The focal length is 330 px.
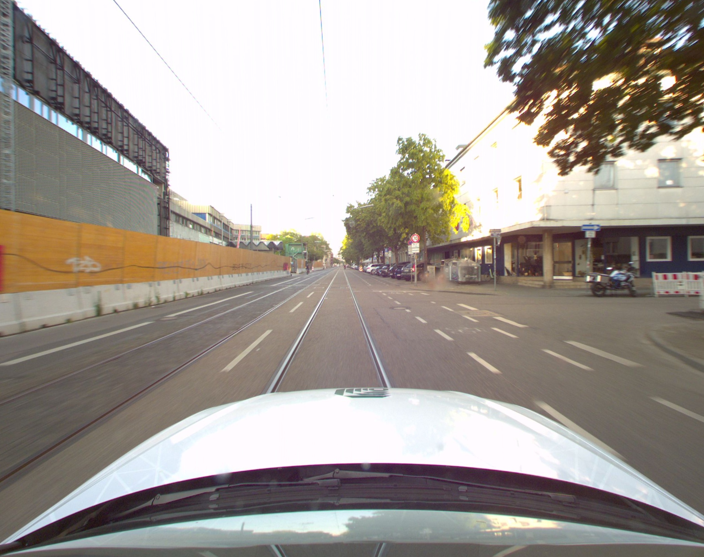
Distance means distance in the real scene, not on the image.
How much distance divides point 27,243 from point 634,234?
24.9 m

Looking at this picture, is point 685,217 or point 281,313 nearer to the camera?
point 281,313

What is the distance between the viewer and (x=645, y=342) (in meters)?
6.10

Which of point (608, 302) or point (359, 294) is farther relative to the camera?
point (359, 294)

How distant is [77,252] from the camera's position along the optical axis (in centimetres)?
1043

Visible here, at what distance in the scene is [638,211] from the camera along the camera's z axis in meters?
16.9

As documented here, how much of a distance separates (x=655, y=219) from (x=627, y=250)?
6697mm

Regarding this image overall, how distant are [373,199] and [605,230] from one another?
86.8 feet

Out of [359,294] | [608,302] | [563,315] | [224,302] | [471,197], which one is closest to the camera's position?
[563,315]

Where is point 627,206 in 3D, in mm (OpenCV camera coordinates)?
(14586, -3749, 16965)

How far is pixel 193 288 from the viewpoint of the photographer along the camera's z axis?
712 inches

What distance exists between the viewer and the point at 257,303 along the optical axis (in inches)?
541

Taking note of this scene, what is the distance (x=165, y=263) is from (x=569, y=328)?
51.8 ft

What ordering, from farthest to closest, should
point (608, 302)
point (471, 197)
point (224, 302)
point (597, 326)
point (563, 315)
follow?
point (471, 197), point (224, 302), point (608, 302), point (563, 315), point (597, 326)

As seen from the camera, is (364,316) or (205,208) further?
(205,208)

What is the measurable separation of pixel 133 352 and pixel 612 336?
922 cm

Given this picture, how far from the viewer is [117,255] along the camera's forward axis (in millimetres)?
12159

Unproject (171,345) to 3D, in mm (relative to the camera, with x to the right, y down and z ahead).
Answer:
(-3541, 1277, 6554)

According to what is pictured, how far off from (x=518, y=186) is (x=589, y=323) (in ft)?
49.5

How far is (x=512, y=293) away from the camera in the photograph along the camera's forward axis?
1644 cm

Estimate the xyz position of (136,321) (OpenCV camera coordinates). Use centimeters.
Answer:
(-635, 124, 983)

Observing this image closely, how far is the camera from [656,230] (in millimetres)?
16943

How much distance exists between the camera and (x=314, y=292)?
18.8 metres
